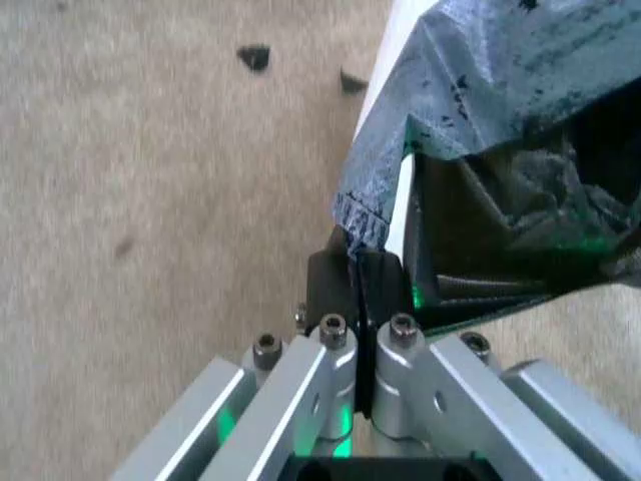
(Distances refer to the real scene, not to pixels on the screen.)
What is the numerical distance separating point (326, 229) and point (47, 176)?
300mm

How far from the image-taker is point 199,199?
363mm

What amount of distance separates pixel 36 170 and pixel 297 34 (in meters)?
0.360

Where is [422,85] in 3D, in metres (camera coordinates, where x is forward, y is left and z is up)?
(0.105, -0.033, 0.038)

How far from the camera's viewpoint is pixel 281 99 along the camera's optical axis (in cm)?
44.5

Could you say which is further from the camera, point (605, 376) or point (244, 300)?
point (605, 376)

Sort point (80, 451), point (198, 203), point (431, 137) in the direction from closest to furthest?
point (431, 137), point (80, 451), point (198, 203)

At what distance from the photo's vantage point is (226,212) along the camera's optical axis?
36.6 centimetres

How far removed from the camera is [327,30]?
20.29 inches

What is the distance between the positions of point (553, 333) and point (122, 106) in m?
0.574

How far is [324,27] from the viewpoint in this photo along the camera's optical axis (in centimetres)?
51.7

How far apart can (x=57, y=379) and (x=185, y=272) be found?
0.124 metres

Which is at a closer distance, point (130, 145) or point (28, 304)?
point (28, 304)

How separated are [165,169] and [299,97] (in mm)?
194

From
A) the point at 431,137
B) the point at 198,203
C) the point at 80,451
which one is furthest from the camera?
the point at 198,203

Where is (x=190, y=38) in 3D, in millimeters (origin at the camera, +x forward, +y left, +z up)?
(443, 177, 211)

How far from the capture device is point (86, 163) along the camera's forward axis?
1.143 feet

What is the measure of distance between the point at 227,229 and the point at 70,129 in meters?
0.196

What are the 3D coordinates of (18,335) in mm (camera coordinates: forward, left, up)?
(280, 263, -60)

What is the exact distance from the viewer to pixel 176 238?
342 mm

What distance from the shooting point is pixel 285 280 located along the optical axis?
1.165 ft

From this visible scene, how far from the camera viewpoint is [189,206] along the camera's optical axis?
14.11 inches

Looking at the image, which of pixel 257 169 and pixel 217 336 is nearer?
pixel 217 336
